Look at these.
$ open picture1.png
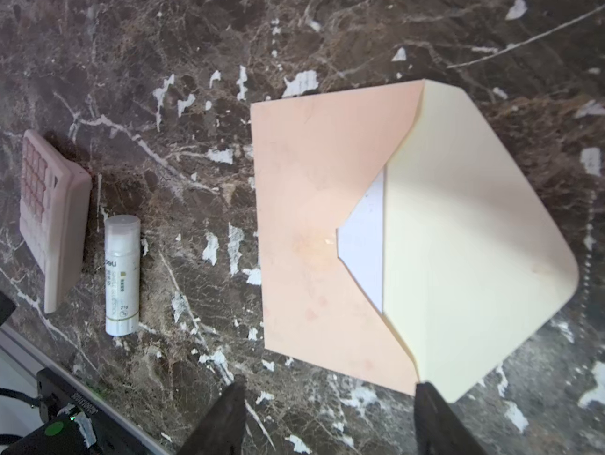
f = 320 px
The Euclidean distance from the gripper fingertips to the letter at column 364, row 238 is 9.4 centimetres.
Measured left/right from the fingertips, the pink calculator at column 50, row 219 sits 23.3 centimetres left.
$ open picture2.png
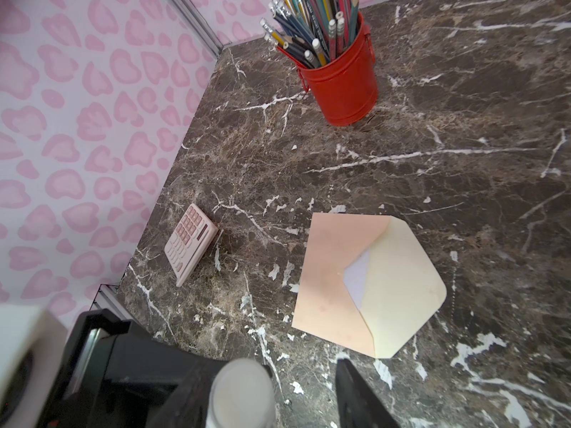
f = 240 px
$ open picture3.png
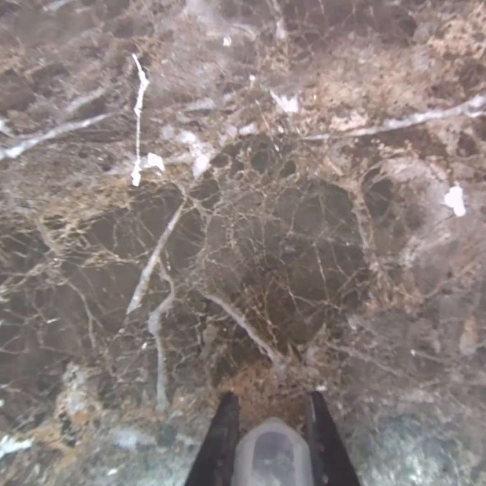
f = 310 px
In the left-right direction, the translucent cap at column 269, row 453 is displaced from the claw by 0.1 centimetres right.
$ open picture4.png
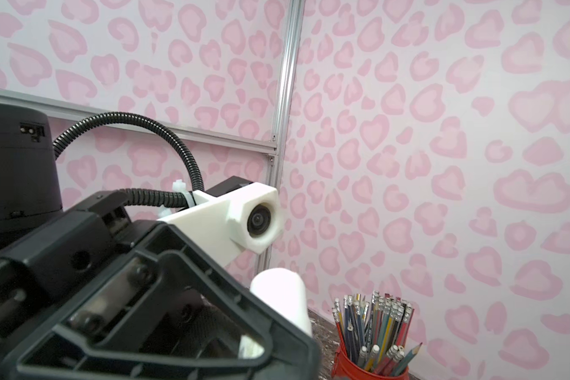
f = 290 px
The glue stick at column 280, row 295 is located 2.5 centimetres from the end effector's fingertips.
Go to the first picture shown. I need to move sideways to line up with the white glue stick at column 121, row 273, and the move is 17.0 centimetres left.
